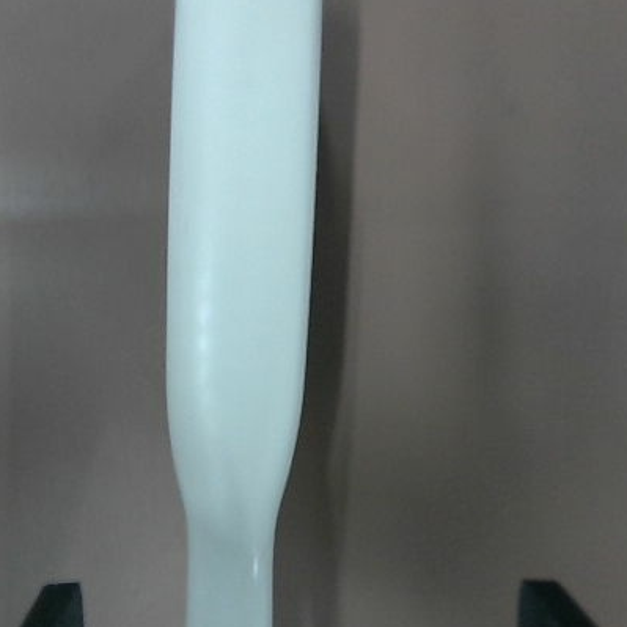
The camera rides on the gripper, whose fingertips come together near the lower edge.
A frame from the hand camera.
finger-to-white brush handle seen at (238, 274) gap (centimeters):
7.8
